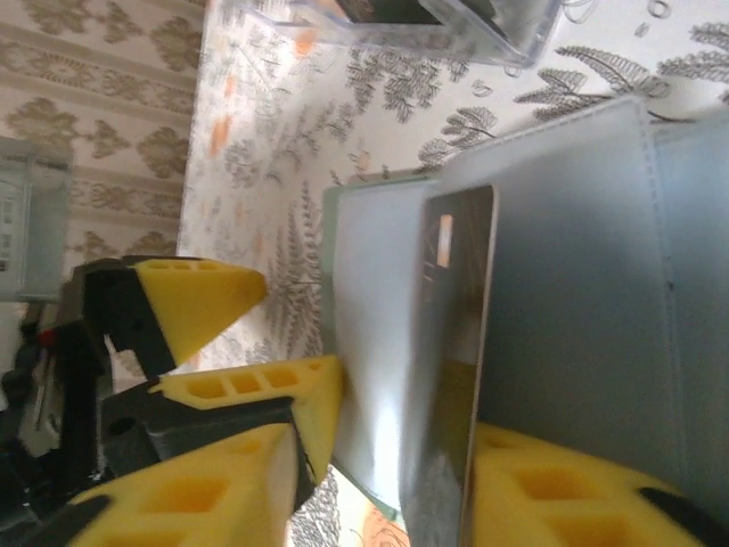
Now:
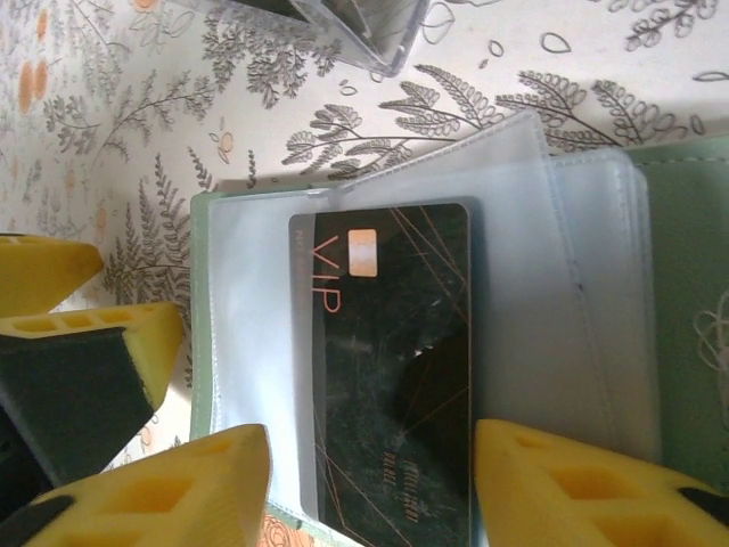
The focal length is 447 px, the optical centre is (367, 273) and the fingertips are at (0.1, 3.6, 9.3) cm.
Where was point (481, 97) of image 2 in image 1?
[637, 68]
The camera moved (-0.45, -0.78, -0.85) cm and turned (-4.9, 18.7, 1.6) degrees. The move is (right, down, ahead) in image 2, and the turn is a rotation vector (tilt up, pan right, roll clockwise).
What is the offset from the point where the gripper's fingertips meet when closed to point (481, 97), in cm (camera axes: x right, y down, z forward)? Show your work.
Match in image 1: (637, 68)
Lens distortion: small
Corrected for the turn = (637, 68) rotated by (4.9, -18.7, -1.6) degrees = (467, 44)
Disparity in y = 44 - 97 = -53 px
Pixels from centre = 44 - 273 = -229 px
Depth = (focal length × move down - pixels from centre × move ahead) / disparity = (447 × (-0.78) - (-229) × (-0.85)) / (-53) = (-348.66 - 194.65) / (-53) = -543.31 / (-53) = 10.3 cm
Right of the camera = (x - centre x) × depth / focal length = (481 - 367) × 10.3 / 447 = 2.6 cm
Down from the camera = (y - centre y) × depth / focal length = (97 - 273) × 10.3 / 447 = -4.1 cm
From the fingertips = (right, down, depth) - fingertips = (2.6, -4.1, 10.3) - (0.1, 3.6, 9.3) = (2.5, -7.7, 1.0) cm
Between the fingers? no
